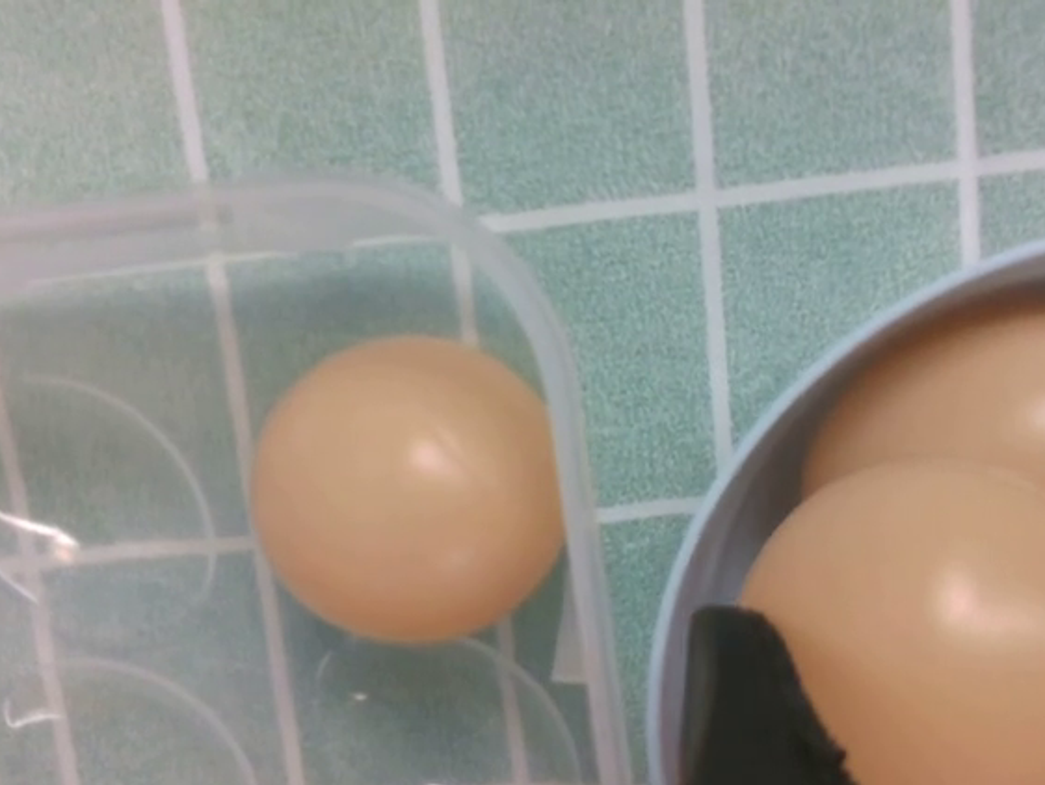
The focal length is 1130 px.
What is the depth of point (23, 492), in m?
0.20
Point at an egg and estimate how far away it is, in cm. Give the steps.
Pixel: (408, 516)
Edges: (386, 338), (421, 639)
Size in the image = √((421 − 386)² + (639 − 338)²) = 303 px
Actual size ≈ 4.3 cm
Distance from the camera = focal length × actual size ÷ size in the image = 1130 × 4.3 ÷ 303 = 16.0 cm
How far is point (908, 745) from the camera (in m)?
0.11
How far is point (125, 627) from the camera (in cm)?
20.1
